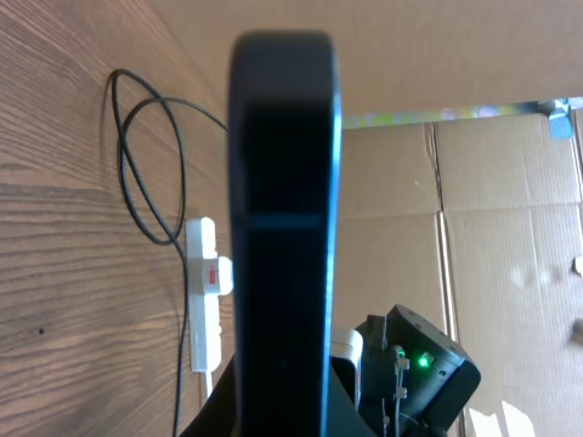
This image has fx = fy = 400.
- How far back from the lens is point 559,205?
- About 862mm from the camera.
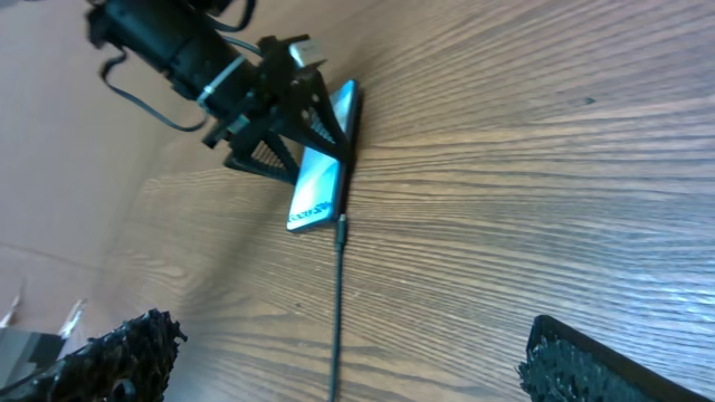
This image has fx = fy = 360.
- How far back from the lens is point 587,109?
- About 213mm from the camera.
